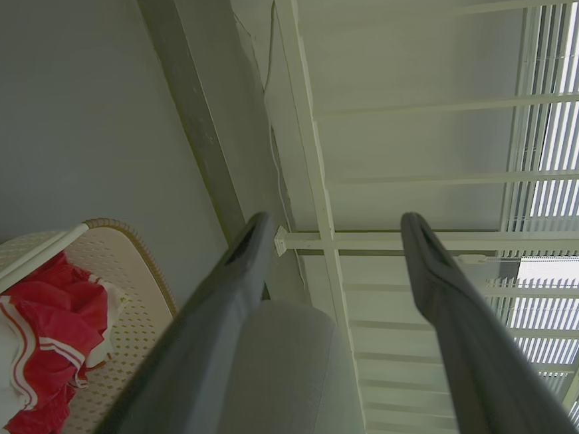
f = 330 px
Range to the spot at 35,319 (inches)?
around 14.4 inches
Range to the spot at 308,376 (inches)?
around 23.5 inches
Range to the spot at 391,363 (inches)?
around 50.7 inches
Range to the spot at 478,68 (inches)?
around 31.8 inches
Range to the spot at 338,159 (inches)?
around 42.4 inches
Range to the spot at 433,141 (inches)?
around 37.5 inches
